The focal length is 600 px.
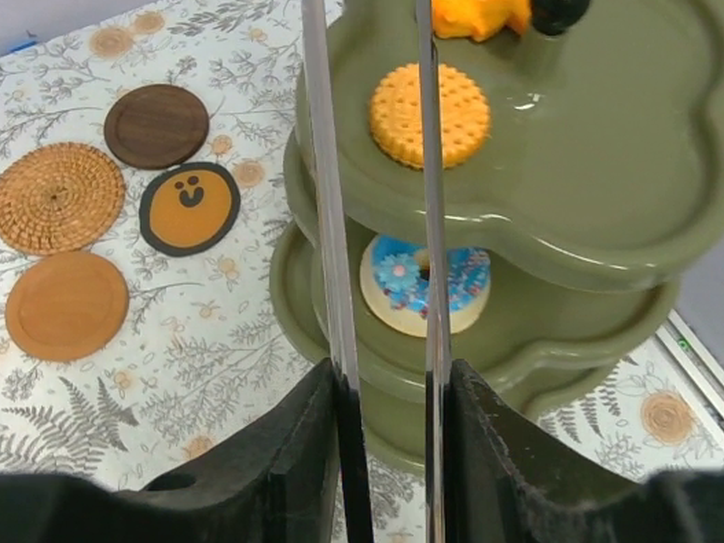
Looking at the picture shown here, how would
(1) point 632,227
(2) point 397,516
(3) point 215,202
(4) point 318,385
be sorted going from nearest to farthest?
(4) point 318,385 → (1) point 632,227 → (2) point 397,516 → (3) point 215,202

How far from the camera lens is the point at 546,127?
242 mm

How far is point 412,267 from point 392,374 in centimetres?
5.5

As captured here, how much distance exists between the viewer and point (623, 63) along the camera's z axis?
25.5cm

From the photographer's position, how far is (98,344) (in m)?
0.46

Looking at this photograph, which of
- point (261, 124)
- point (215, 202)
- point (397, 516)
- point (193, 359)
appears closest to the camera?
point (397, 516)

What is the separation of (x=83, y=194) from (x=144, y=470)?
0.24 metres

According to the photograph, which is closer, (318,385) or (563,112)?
(318,385)

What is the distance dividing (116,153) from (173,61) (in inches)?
4.48

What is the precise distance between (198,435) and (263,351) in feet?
0.25

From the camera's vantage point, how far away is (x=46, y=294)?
1.547ft

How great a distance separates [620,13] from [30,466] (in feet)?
1.51

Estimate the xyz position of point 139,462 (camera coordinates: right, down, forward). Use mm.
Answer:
(-157, 136, 423)

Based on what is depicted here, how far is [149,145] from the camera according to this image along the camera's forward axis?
0.53 metres

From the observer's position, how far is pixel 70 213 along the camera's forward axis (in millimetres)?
502

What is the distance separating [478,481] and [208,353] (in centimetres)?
40.7

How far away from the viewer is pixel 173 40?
0.59 meters

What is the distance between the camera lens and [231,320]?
18.44 inches

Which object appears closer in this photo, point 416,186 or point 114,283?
point 416,186

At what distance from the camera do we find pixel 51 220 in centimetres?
49.9

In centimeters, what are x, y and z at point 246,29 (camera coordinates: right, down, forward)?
(-11.1, -23.4, 59.4)

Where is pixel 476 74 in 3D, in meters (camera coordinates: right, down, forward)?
(0.049, -0.083, 0.254)

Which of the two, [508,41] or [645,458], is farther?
[645,458]
